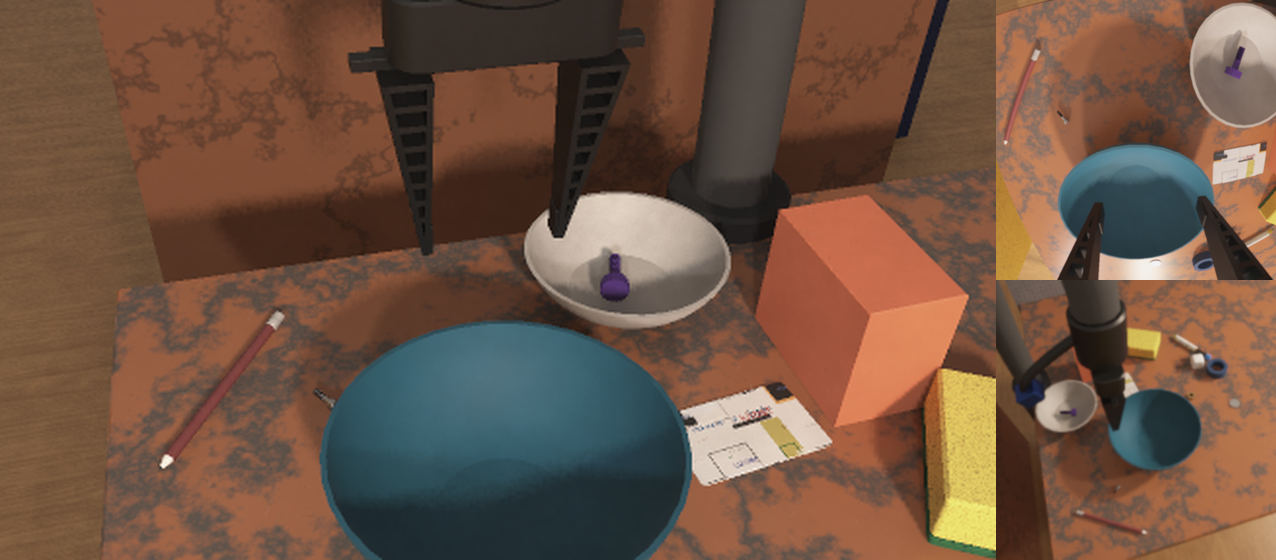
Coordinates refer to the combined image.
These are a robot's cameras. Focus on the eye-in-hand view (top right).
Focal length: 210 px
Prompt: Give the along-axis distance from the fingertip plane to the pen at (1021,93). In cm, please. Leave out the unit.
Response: 12.5

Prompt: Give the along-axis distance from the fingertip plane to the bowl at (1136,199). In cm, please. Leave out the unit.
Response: 11.6

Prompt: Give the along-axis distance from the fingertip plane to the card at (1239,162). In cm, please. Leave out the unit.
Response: 12.0

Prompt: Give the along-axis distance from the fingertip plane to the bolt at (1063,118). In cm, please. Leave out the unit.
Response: 12.3

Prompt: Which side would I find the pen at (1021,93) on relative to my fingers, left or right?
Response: left

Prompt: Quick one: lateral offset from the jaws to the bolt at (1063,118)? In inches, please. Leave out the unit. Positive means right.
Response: -3.6

